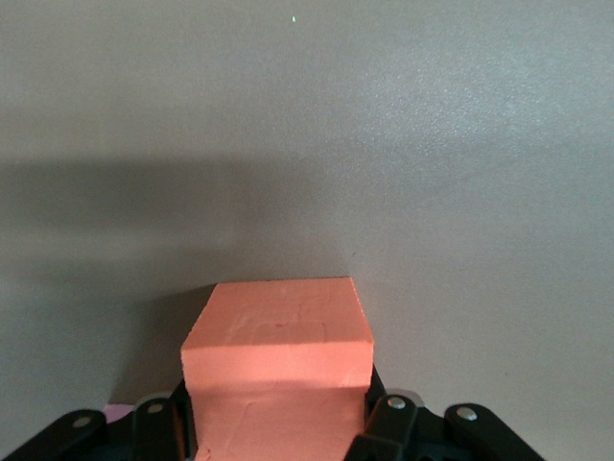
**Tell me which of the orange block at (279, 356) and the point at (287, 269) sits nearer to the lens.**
The orange block at (279, 356)

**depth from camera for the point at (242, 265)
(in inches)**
~6.7 in

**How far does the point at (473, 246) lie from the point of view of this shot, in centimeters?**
~17.2 cm

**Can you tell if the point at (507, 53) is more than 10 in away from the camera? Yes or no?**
No

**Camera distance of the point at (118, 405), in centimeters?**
~18.5 cm

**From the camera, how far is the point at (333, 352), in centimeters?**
~11.6 cm

